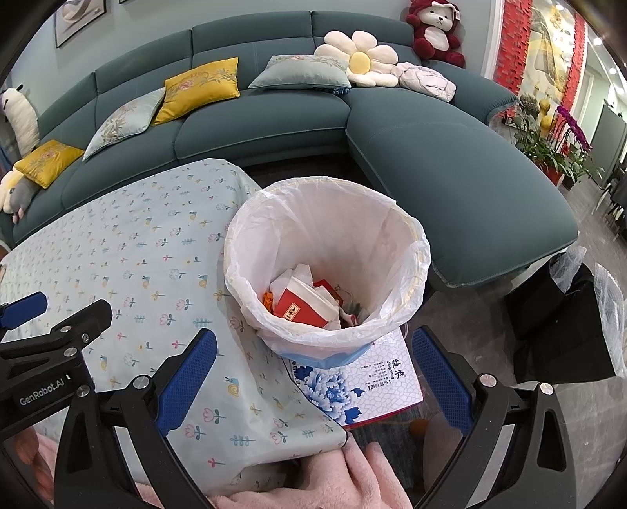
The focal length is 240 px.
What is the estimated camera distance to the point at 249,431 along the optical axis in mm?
186

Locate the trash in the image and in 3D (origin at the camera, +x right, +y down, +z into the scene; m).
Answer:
[309,301], at (-0.008, 0.055, 0.348)

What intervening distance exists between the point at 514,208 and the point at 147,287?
779mm

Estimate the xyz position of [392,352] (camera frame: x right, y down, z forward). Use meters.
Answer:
(0.158, 0.182, 0.458)

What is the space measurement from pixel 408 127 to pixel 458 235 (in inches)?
16.83

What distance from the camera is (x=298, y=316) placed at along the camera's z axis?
356 mm

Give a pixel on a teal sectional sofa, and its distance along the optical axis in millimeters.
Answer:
[274, 114], 777 millimeters

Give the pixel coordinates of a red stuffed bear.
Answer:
(435, 31)

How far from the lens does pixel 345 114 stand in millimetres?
820

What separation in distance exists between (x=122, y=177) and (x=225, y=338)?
0.94 metres

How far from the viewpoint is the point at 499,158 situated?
56.1cm

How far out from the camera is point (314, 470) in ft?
0.68

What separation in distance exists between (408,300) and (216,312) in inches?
8.29

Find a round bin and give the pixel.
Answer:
(329, 266)

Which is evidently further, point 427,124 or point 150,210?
point 427,124

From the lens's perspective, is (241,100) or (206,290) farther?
(241,100)

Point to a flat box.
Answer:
[368, 387]

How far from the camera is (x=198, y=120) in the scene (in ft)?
2.51

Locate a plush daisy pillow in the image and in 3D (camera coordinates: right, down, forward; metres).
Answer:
(362,63), at (0.266, -1.127, 1.003)

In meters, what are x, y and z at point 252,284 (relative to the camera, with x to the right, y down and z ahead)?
(-0.090, 0.030, 0.347)

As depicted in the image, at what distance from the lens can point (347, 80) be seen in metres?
0.80

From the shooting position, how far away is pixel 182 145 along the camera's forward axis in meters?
0.74
